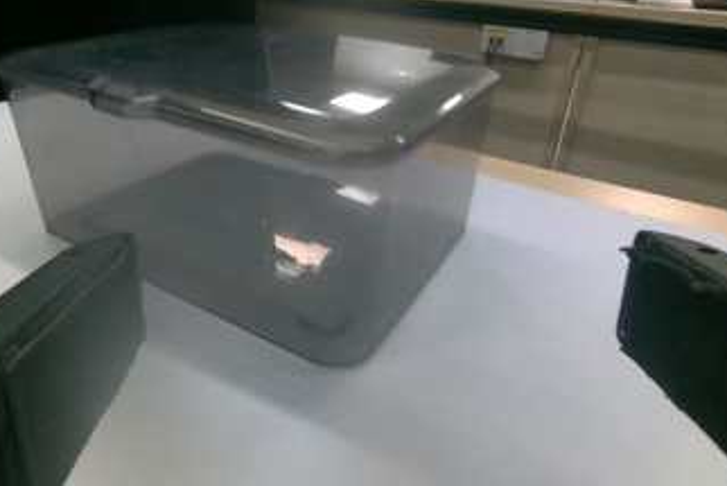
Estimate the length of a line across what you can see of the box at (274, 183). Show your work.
Actual span ≈ 25.5 cm
Opposite edges: (17, 126), (464, 226)
Span in the image = √((464 − 17)² + (226 − 126)²) = 458 px
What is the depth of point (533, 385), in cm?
20.6
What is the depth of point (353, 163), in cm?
16.7
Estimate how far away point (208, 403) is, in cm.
19.4
